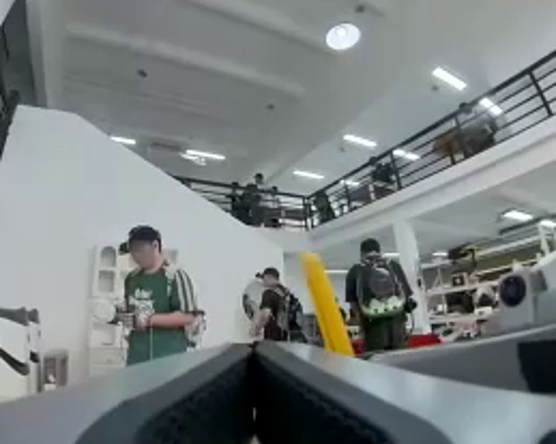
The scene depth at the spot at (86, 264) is 10.4 feet.
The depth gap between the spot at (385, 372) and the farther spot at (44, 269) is 9.3 feet.
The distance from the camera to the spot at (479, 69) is 13.6 feet.
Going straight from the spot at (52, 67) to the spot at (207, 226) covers 12.6 feet.
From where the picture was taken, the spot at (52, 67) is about 14.1 feet away.
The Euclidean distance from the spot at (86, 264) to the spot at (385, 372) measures 12.3 feet.
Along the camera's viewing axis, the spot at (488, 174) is 12.7 feet out.
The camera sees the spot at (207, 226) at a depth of 13.9 feet.
